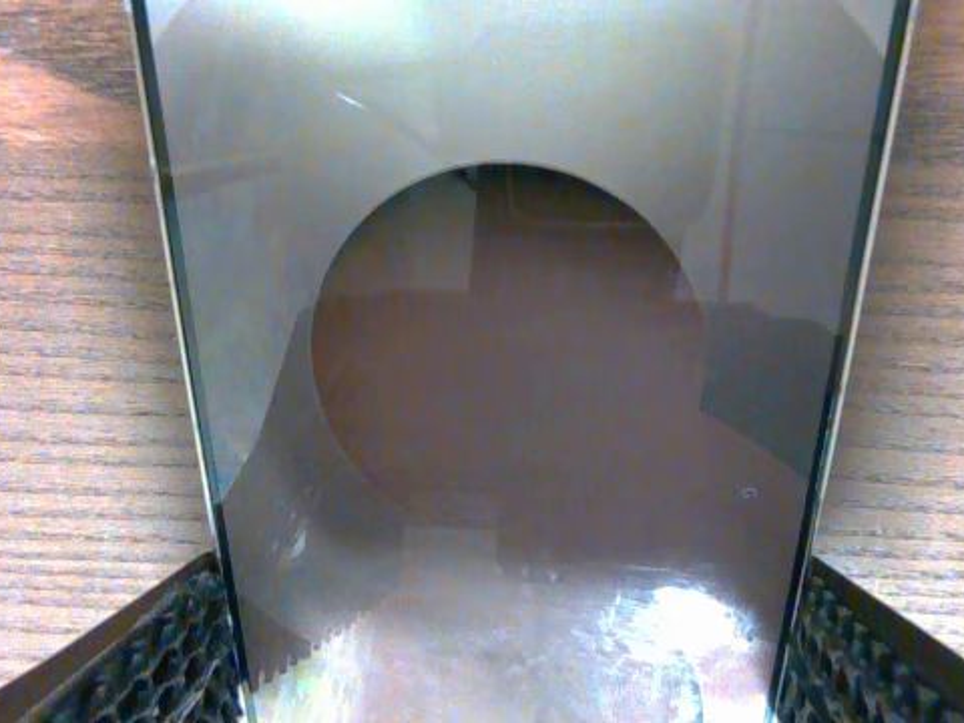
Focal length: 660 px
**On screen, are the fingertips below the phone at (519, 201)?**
yes

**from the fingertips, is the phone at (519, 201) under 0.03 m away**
no

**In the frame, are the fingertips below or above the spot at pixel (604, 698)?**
above

